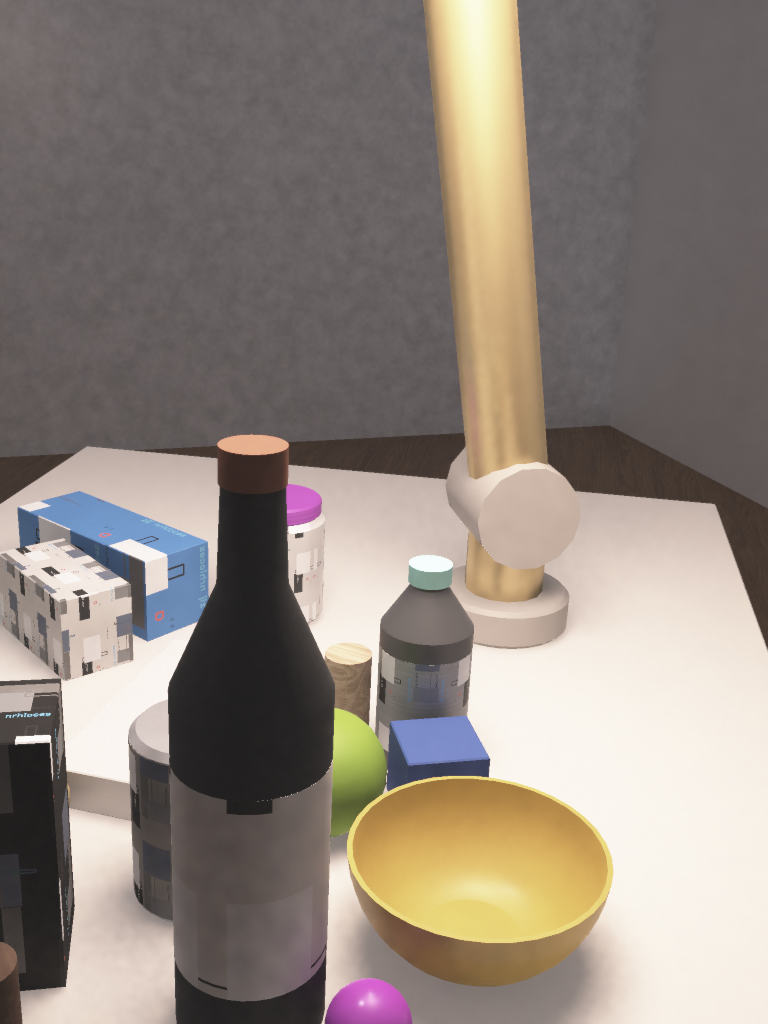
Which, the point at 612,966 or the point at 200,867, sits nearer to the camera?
the point at 200,867

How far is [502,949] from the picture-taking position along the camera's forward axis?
0.542 meters

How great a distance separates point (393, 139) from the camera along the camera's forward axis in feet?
13.567

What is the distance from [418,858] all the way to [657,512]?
0.764 m

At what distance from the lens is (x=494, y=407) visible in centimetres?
91.9

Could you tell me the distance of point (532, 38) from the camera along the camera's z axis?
4179 millimetres

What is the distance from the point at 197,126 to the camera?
3896 millimetres

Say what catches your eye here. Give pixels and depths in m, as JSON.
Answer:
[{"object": "bottle", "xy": [423, 650], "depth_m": 0.742}]

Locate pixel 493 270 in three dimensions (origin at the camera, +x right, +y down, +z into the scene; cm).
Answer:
(8.6, -19.0, 87.5)

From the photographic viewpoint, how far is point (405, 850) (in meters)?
0.659

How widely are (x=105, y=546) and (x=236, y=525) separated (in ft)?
1.718

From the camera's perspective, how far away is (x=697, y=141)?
4.121 meters

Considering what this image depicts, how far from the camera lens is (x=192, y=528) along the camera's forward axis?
1213 millimetres

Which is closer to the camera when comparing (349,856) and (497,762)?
(349,856)

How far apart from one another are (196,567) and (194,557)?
1.0 centimetres

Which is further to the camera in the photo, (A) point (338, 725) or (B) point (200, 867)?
(A) point (338, 725)

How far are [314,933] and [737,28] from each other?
402.2cm

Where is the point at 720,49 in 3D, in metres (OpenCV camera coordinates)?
(1.194, -1.642, 3.956)
